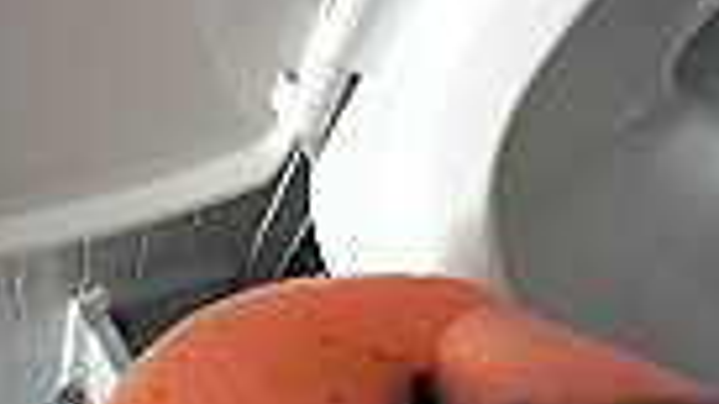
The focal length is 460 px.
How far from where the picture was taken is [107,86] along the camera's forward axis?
0.647 feet

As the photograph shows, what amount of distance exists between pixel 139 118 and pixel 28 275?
1.815 feet

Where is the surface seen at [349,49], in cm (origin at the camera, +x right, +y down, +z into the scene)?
(-0.5, -6.8, 20.3)

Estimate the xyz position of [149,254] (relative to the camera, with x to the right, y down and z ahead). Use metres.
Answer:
(-0.342, 0.085, 0.757)

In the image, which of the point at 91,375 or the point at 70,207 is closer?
the point at 70,207

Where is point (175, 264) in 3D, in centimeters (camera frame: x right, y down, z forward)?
(-32.6, 11.2, 82.4)

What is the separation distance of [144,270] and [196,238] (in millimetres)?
97

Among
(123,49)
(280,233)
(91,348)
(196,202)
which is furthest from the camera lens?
(280,233)

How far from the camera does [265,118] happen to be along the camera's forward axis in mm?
242

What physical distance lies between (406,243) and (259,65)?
11.0cm

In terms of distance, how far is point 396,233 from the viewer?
0.715 feet

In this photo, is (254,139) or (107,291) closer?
(254,139)

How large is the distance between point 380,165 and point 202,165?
0.316 feet

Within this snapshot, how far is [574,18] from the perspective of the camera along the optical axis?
15.3 centimetres

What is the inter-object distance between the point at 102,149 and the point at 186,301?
2.248ft

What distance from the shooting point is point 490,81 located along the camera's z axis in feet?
0.57

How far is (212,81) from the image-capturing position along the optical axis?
217mm

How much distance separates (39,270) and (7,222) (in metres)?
0.51

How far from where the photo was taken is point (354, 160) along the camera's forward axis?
23.0 cm

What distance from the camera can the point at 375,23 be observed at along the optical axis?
0.20 metres

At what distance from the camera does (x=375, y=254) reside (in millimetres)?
229

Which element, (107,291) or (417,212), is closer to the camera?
(417,212)

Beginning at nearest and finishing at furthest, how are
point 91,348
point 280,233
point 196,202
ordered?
point 196,202 < point 91,348 < point 280,233
